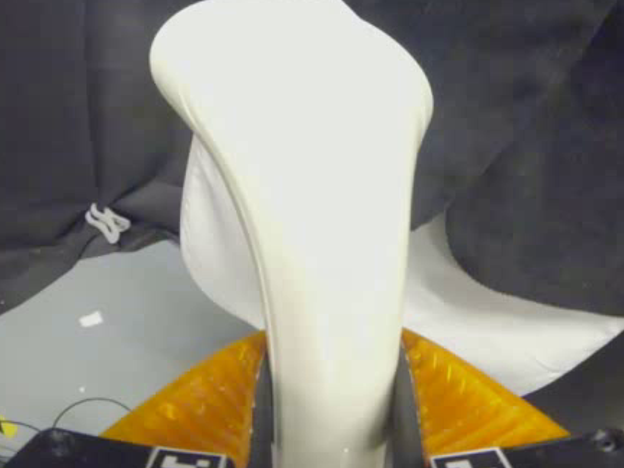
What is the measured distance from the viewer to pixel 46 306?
1.051 meters

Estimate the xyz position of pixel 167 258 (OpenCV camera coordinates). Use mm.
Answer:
(-399, 90, 1256)

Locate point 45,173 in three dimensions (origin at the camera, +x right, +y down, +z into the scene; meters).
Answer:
(-0.627, -0.130, 0.953)

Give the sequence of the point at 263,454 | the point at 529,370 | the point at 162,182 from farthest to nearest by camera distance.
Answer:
the point at 162,182, the point at 529,370, the point at 263,454

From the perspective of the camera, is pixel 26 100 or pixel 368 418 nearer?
pixel 368 418

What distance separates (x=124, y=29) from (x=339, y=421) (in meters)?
0.961

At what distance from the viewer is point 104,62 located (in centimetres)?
84.7

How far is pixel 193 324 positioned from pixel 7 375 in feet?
1.695

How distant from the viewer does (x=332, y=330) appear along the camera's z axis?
0.393ft

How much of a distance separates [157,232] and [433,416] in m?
1.249

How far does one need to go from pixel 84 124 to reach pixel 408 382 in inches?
39.82

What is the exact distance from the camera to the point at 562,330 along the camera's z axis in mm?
247

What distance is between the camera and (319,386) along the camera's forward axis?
115mm

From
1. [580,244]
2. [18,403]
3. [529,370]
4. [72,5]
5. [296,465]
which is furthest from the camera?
[18,403]

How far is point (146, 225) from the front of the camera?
1.251m

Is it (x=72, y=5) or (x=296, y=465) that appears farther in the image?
(x=72, y=5)

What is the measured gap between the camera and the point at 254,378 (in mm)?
119

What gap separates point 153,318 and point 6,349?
410 millimetres

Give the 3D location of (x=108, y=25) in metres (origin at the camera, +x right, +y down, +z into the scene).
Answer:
(-0.424, -0.459, 0.783)

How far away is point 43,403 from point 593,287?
1.090 m

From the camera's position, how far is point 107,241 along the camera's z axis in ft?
4.031

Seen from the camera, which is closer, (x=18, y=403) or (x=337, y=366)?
(x=337, y=366)

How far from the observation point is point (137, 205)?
3.931 feet
